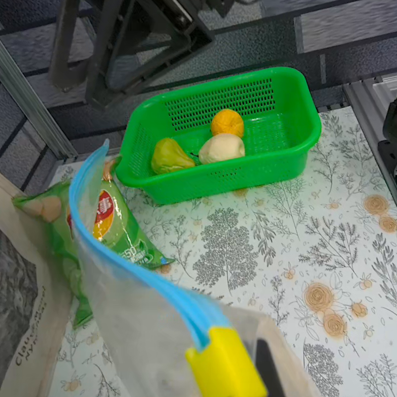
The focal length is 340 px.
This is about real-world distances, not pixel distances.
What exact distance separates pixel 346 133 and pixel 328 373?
16.55 inches

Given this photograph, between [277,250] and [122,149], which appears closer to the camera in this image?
[277,250]

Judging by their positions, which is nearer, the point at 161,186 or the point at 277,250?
the point at 277,250

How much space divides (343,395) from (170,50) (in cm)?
40.1

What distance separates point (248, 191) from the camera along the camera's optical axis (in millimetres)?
640

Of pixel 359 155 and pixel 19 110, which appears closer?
pixel 359 155

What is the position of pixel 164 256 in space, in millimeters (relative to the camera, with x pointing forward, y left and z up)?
(603, 52, -88)

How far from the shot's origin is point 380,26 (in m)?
0.655

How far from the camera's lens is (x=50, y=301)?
0.566m

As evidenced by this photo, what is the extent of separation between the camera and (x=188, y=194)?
65.2cm

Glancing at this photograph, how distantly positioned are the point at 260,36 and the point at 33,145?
583 mm

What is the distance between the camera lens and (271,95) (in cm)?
72.4

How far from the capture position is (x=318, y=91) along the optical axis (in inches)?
30.20

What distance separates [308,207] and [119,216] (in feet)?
1.015

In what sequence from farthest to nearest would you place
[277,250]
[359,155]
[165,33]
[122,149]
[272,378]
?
[122,149]
[359,155]
[277,250]
[165,33]
[272,378]

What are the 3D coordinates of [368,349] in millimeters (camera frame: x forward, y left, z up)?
(417, -211, -173)

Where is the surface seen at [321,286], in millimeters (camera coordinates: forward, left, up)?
(484, -178, -117)

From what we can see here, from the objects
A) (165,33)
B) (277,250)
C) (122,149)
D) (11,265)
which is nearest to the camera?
(165,33)

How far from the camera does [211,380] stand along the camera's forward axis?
70 millimetres

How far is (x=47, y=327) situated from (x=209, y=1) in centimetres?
50.3

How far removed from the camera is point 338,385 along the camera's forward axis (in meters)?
0.407

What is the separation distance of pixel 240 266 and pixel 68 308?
11.02 inches

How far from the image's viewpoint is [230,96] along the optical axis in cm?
73.3
